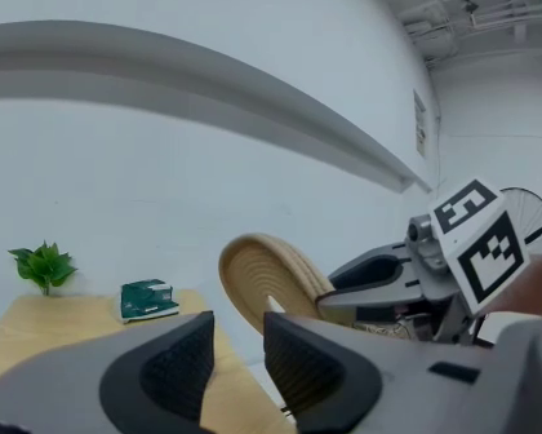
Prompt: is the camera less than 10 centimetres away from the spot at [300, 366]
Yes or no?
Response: Yes.

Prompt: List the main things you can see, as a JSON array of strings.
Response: ["leafy plant", "green and white package", "wooden table", "tan woven basket-like object", "gripper with black-and-white markers", "black gripper fingers", "spoked wheel", "wall"]

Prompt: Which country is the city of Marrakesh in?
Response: Morocco

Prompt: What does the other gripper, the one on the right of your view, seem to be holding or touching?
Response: It seems to be holding a tan, round, woven basket-like object.

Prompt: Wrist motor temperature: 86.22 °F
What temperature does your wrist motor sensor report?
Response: Your wrist motor sensor reports 86.22 °F.

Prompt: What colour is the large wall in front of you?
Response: White

